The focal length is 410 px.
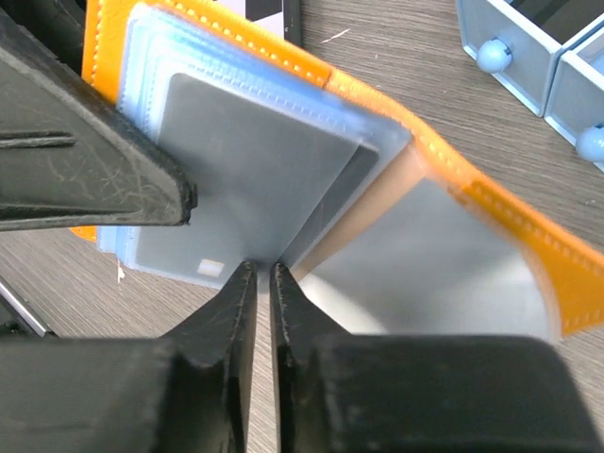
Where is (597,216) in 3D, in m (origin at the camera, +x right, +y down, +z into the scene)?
(0.171, -0.006, 0.248)

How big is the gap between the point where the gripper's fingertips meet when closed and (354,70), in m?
0.23

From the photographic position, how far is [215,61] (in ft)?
0.32

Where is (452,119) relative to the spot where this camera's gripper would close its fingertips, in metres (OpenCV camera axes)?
(0.118, -0.091, 0.140)

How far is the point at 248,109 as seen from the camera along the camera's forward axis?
10.2 cm

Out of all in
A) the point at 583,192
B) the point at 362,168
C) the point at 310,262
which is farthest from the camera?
the point at 583,192

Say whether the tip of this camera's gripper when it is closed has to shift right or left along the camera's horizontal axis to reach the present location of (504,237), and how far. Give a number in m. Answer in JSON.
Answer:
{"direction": "right", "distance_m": 0.070}

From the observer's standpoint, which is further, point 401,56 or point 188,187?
point 401,56

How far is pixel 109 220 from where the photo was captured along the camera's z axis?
0.356 ft

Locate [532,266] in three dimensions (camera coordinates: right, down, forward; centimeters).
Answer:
(6.4, 1.1, 11.8)

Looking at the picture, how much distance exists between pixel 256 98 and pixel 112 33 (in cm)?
3.8

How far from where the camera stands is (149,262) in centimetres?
14.1

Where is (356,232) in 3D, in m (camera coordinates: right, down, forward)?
(0.017, 0.002, 0.129)

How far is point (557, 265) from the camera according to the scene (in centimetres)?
11.7

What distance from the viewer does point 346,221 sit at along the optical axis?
0.419 ft

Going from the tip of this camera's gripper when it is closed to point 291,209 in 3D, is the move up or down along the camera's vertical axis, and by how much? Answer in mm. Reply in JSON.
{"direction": "up", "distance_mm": 22}

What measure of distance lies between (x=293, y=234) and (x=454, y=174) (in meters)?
0.05

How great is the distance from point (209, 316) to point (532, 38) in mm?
204

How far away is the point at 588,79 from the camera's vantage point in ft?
0.63

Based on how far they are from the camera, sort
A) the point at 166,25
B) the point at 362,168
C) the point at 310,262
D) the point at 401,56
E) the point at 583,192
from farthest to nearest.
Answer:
the point at 401,56 → the point at 583,192 → the point at 310,262 → the point at 362,168 → the point at 166,25

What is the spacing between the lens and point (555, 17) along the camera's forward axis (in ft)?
0.87

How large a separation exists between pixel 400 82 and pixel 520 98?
80 millimetres

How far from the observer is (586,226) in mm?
250

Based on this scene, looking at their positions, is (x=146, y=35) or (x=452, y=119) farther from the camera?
(x=452, y=119)

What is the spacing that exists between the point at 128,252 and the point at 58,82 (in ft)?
0.20

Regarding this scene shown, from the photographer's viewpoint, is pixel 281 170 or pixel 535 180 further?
pixel 535 180

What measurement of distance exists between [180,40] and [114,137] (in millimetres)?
29
